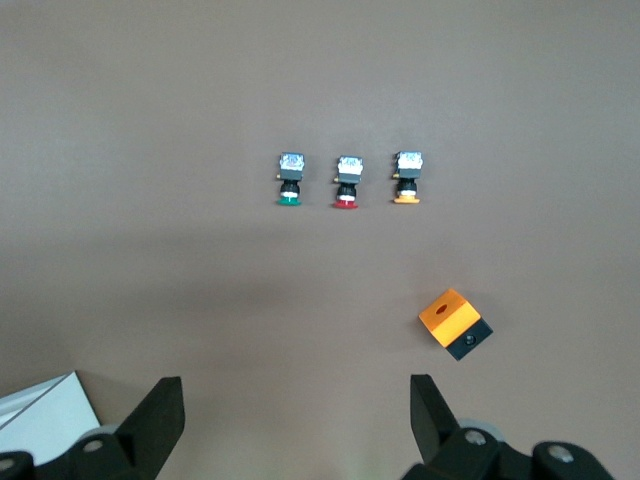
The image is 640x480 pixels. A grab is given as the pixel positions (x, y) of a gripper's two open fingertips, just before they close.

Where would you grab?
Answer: [[388, 176], [423, 178]]

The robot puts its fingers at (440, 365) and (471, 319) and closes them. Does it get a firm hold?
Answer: No

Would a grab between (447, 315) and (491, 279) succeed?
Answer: No

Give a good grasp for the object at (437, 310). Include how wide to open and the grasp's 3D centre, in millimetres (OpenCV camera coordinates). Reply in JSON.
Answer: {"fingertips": [[434, 343], [478, 306]], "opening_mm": 90, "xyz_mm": [209, 131, 604]}

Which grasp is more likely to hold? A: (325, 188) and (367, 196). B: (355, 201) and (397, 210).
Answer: A

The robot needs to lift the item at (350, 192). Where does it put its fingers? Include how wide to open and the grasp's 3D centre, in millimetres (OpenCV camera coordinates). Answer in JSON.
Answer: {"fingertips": [[328, 180], [364, 183]], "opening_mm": 56, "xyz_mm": [38, -93, 605]}

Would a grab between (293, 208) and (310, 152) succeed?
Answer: No

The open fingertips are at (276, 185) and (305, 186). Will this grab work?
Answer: Yes

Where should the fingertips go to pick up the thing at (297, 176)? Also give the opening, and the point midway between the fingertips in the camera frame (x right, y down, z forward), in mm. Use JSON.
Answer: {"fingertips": [[274, 177], [308, 179]], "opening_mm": 54, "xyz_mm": [-48, -98, 603]}

